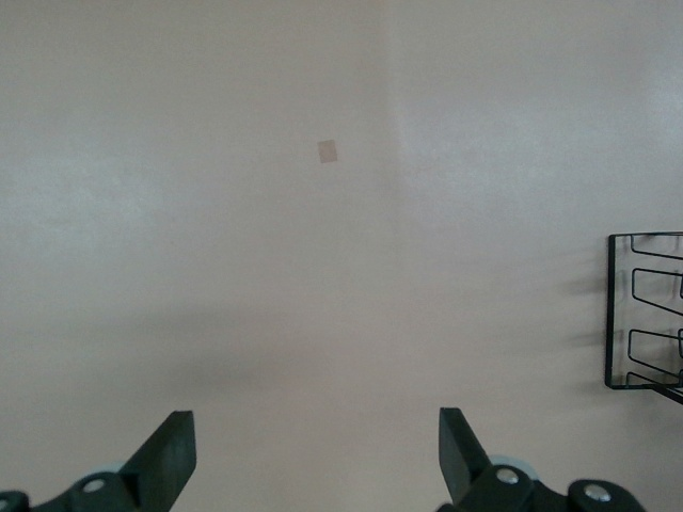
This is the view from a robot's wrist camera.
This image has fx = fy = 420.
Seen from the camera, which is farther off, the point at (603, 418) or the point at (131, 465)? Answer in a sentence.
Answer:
The point at (603, 418) is further away.
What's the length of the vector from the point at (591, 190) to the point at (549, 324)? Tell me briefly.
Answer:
Somewhere around 19.9 centimeters.
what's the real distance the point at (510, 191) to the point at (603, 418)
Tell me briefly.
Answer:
Looks like 36.5 centimeters.
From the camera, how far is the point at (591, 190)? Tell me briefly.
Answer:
57.8 centimeters.
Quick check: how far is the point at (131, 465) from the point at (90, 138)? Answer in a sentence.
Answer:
They're about 58.1 centimeters apart.
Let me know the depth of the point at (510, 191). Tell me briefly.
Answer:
Roughly 57.7 centimeters.
